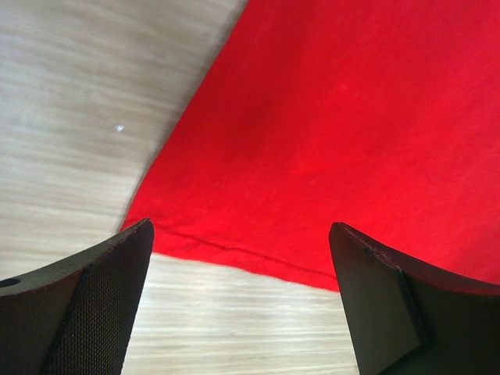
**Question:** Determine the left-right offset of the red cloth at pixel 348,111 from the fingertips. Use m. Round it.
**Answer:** 0.06 m to the right

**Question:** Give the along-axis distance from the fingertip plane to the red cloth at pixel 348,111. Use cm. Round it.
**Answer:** 8 cm

